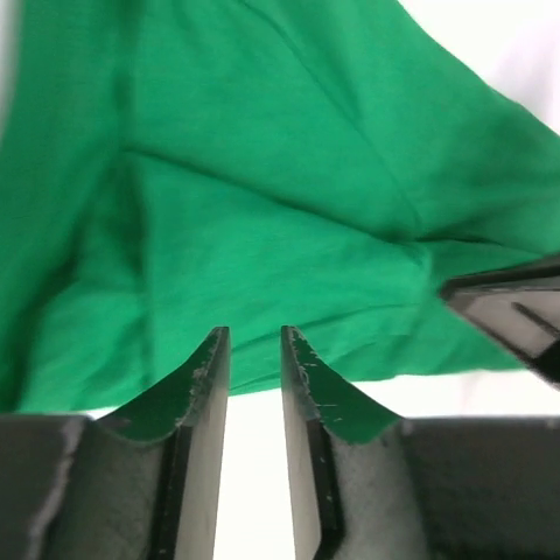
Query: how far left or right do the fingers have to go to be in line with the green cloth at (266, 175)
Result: Right 0.6 cm
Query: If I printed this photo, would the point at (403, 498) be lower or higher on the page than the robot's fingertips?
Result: Lower
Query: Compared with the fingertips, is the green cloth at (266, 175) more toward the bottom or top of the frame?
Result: Top
